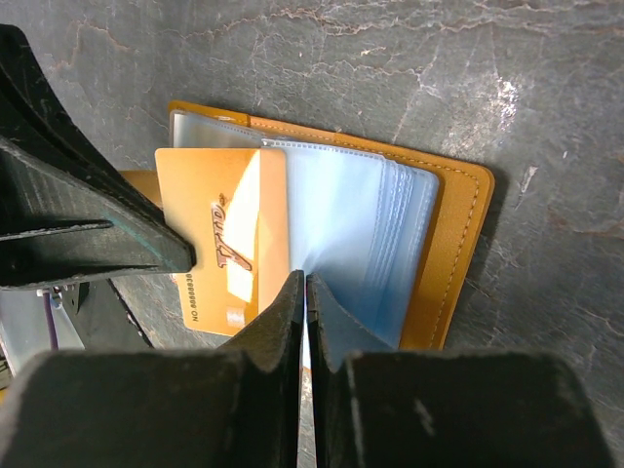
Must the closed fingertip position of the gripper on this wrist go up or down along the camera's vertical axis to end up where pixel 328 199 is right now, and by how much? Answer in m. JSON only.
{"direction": "up", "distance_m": 0.031}

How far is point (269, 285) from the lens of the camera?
0.161m

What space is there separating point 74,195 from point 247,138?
72mm

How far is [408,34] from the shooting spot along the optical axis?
0.117 metres

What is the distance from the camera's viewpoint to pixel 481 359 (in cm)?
3.3

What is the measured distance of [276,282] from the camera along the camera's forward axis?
0.160m

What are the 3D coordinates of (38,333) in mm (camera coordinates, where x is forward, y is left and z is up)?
(536, 385, -140)

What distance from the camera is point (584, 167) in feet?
0.307

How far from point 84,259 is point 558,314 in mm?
175

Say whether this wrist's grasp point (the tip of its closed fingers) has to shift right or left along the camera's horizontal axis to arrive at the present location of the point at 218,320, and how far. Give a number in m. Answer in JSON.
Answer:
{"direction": "left", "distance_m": 0.041}

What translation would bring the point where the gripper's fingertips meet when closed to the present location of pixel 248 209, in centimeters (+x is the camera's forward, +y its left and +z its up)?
(0.4, 2.3, 2.8)

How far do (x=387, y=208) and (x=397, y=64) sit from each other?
1.80 inches

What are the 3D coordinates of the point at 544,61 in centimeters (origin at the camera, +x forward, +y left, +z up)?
(9.5, -5.9, 4.4)

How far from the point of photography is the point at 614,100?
3.46 inches

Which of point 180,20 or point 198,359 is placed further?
point 180,20

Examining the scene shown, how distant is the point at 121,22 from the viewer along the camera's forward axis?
0.231 meters

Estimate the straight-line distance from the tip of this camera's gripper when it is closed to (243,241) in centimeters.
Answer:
3.2

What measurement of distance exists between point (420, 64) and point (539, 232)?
60 millimetres

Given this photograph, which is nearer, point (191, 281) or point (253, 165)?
point (253, 165)

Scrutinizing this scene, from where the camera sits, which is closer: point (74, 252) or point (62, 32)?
point (74, 252)

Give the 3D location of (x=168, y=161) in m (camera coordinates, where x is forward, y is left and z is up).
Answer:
(0.151, 0.056, 0.029)

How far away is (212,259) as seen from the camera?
0.167m

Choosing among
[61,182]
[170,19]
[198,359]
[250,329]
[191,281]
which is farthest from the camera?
[170,19]

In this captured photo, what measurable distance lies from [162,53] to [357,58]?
0.131m

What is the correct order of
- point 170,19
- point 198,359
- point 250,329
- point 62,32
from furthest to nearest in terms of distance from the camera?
point 62,32 → point 170,19 → point 250,329 → point 198,359

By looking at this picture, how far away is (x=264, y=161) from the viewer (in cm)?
14.6
